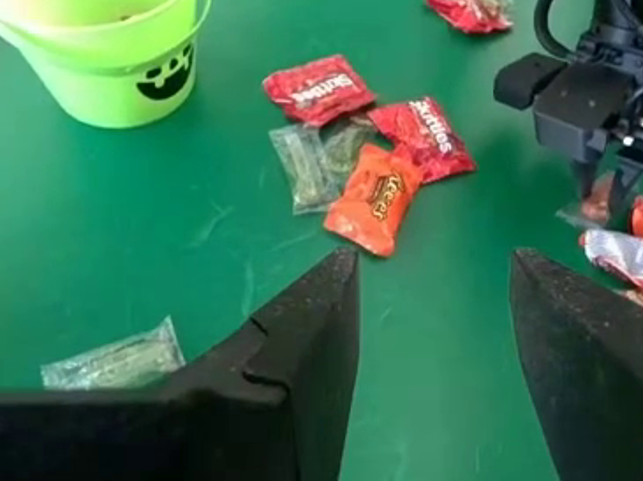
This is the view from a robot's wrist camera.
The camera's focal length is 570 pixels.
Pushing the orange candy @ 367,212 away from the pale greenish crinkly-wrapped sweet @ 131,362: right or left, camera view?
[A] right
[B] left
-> A
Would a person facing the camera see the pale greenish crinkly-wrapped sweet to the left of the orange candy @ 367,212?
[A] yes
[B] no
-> B
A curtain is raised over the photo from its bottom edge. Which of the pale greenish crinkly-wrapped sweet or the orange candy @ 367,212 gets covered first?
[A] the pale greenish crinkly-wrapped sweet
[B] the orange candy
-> A
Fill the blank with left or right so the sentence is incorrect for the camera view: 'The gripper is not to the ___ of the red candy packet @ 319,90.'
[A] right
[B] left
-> A
